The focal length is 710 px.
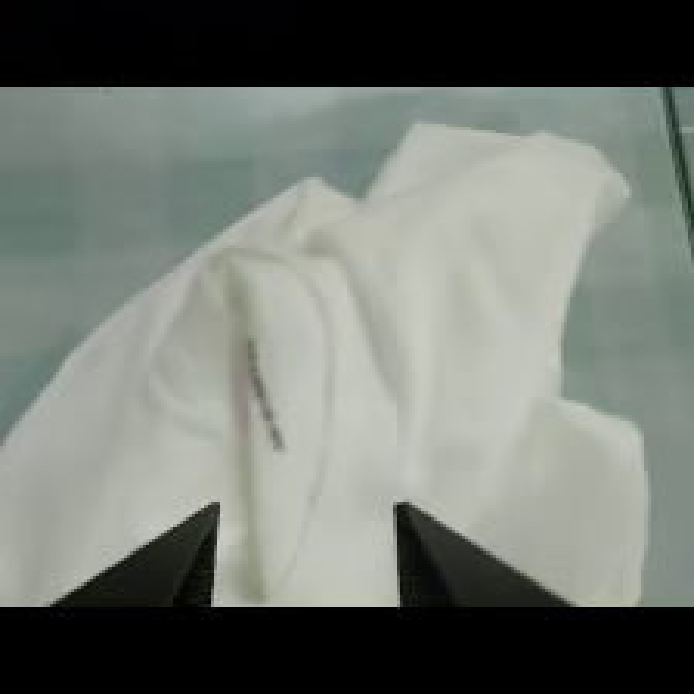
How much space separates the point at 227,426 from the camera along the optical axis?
30.9cm

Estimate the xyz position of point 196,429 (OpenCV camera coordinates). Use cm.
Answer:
(-4.5, 1.9, 30.8)

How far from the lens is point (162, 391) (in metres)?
0.309

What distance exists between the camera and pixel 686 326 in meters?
0.382

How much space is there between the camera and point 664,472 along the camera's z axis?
366mm

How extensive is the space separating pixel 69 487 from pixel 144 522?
36 millimetres

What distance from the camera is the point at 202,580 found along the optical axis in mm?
173

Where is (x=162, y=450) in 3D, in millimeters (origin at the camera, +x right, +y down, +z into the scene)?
(-60, 28, 305)

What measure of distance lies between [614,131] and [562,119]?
0.031 metres

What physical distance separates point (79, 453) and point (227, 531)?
0.072 m

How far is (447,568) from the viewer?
5.95 inches

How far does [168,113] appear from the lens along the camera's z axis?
34.3cm

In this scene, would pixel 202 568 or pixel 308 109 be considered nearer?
pixel 202 568

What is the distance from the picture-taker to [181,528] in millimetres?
173

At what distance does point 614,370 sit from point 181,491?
231 mm

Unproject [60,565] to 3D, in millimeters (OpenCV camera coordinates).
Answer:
(-101, 75, 297)

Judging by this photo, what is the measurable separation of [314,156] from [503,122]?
0.108 meters

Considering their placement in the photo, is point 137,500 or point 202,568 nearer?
point 202,568

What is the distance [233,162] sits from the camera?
346mm
